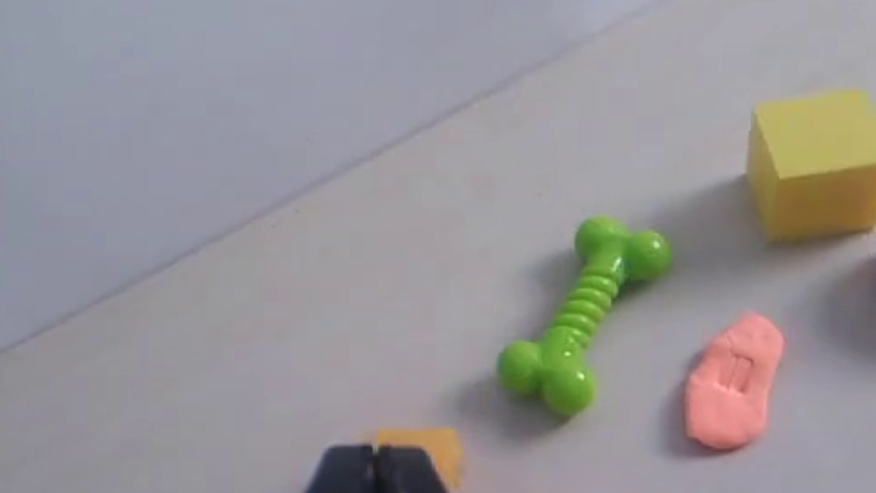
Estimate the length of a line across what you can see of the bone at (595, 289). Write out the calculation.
Real size ≈ 11.9 cm
Endpoints: (534, 399), (629, 230)
Size in pixels = sqrt((629 - 534)^2 + (399 - 230)^2) = 194 px
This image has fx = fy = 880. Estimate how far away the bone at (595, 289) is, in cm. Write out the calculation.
Depth = focal length * real size / size in pixels = 880 * 11.9 / 194 = 54.0 cm
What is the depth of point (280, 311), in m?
0.61
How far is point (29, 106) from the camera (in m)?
0.53
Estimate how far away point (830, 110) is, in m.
0.52
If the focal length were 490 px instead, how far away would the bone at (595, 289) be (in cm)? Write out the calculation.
Depth = focal length * real size / size in pixels = 490 * 11.9 / 194 = 30.1 cm
